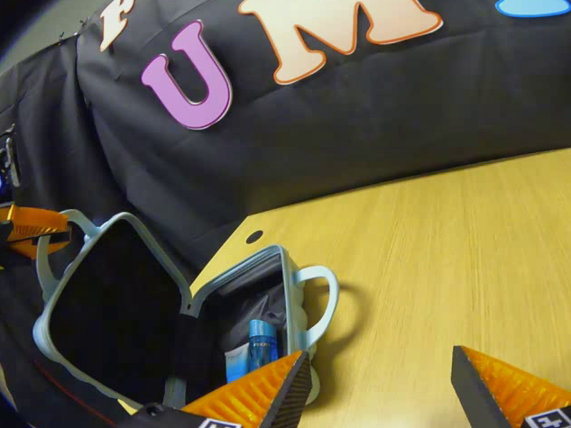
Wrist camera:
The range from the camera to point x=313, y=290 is 19 inches.
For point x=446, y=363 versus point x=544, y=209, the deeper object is point x=544, y=209.
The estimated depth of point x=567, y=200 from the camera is 13 inches.
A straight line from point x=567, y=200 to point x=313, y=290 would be 19 inches long.
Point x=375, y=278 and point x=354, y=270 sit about 2 inches from each other.
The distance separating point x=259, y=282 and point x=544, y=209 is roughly 21 inches.
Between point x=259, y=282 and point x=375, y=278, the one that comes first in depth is point x=375, y=278.
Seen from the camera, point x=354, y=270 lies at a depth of 19 inches.
